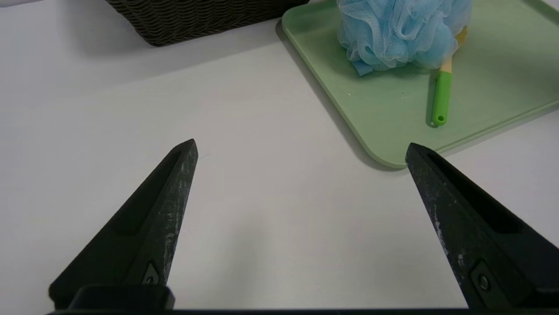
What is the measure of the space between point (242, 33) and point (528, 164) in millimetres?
359

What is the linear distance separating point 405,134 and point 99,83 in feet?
1.136

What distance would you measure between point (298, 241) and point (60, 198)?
217 mm

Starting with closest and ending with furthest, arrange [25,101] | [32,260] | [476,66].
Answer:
[32,260] < [25,101] < [476,66]

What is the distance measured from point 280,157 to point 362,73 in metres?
0.147

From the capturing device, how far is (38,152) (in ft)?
0.903

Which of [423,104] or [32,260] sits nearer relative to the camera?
[32,260]

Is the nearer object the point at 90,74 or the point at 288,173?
the point at 288,173

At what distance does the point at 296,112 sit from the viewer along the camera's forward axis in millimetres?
307

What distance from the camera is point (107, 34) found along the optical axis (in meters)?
0.367

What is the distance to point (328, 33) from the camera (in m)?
0.373

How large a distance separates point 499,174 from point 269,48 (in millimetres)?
290

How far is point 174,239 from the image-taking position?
0.094 metres

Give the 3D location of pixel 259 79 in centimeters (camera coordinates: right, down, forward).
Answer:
(-2.3, -9.3, 33.1)

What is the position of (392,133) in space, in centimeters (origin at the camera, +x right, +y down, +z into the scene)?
(11.9, -2.7, 29.3)

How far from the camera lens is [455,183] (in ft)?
0.306

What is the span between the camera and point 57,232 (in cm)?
23.7

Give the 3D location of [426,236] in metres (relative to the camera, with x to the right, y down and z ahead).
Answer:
(0.127, 0.066, 0.241)

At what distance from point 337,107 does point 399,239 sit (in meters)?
0.144

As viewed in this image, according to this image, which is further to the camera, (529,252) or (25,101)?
(25,101)

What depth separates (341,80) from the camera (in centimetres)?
32.9

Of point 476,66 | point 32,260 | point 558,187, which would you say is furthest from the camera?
point 476,66

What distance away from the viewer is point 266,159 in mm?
277
